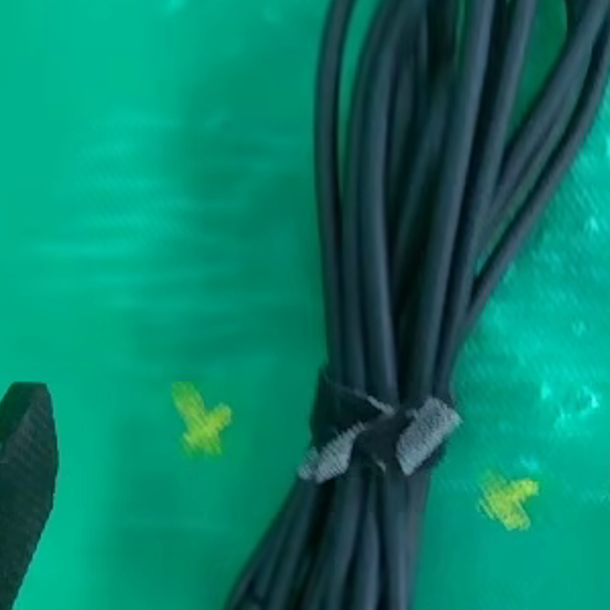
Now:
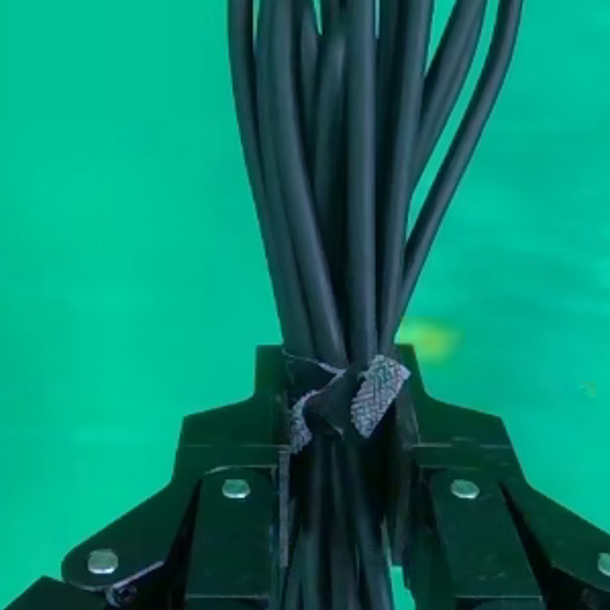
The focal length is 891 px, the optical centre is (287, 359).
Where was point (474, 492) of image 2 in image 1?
on the gripper
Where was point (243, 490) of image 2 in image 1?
on the gripper
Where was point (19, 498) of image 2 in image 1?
out of view
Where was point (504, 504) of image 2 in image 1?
on the gripper
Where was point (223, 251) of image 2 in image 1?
out of view
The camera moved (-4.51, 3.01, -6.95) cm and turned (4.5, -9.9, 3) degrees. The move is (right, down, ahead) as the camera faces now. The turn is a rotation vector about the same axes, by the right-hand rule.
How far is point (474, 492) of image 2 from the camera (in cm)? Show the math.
Same point in image 1: it moves with the camera, so can't triangulate
Estimated depth: about 12.0 cm
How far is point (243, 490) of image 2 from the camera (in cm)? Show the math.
Same point in image 1: it moves with the camera, so can't triangulate
Estimated depth: about 11.9 cm
